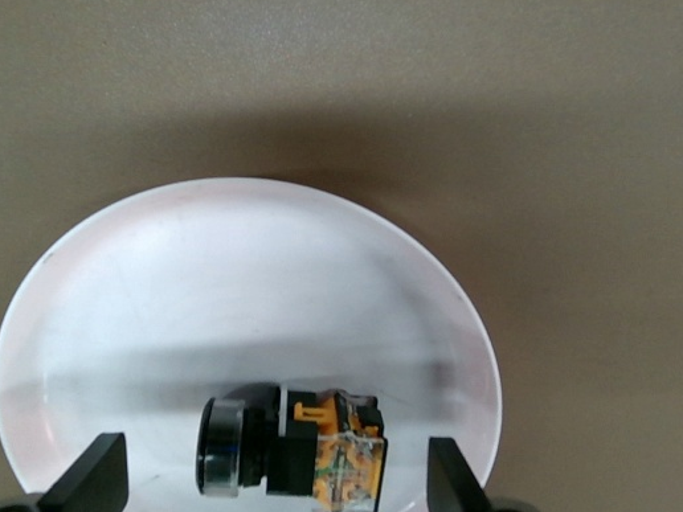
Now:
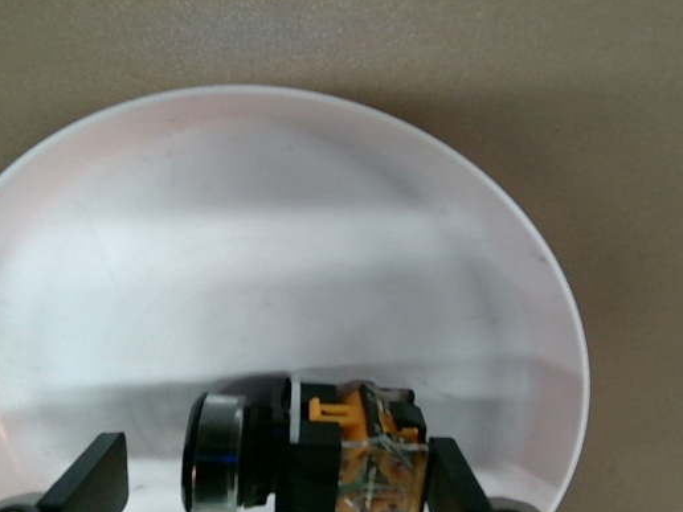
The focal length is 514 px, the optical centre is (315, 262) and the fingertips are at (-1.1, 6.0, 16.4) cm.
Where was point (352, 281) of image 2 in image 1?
[324, 312]
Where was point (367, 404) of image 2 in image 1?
[339, 407]
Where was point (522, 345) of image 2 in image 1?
[452, 359]
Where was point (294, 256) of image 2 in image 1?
[278, 294]
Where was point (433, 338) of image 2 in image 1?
[387, 355]
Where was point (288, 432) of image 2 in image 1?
[277, 428]
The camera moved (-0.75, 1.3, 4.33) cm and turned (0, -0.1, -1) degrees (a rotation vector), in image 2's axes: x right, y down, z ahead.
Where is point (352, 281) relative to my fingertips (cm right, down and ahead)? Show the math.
Match in image 1: (324, 312)
Lens distortion: small
Corrected for the turn = (324, 312) rotated by (0, 0.1, 1) degrees = (324, 312)
Disparity in y = 312 - 281 = 31 px
Pixels from centre = 312 - 262 = 50 px
Depth = (focal length × move down - pixels from centre × move ahead) / disparity = (514 × 1.3 - 50 × 4.33) / 31 = (668.2 - 216.5) / 31 = 451.7 / 31 = 14.6 cm
Right of the camera = (x - centre x) × depth / focal length = (352 - 315) × 14.6 / 514 = 1.1 cm
Down from the camera = (y - centre y) × depth / focal length = (281 - 262) × 14.6 / 514 = 0.5 cm
Offset = (right, down, depth) - fingertips = (1.1, 0.5, 14.6) - (-1.1, 6.0, 16.4) = (2.2, -5.5, -1.8) cm
Is that point where the fingertips would close? no
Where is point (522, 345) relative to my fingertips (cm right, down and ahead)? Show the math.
Match in image 1: (452, 359)
Lens distortion: small
Corrected for the turn = (452, 359) rotated by (0, 0.1, 1) degrees = (451, 361)
Disparity in x = 451 - 522 = -71 px
Pixels from centre = 451 - 315 = 136 px
Depth = (focal length × move right - pixels from centre × move ahead) / disparity = (514 × (-0.75) - 136 × 4.33) / (-71) = (-385.5 - 588.88) / (-71) = -974.38 / (-71) = 13.7 cm
Right of the camera = (x - centre x) × depth / focal length = (522 - 315) × 13.7 / 514 = 5.5 cm
Down from the camera = (y - centre y) × depth / focal length = (345 - 262) × 13.7 / 514 = 2.2 cm
Offset = (right, down, depth) - fingertips = (5.5, 2.2, 13.7) - (-1.1, 6.0, 16.4) = (6.6, -3.8, -2.7) cm
Is that point where the fingertips would close? no
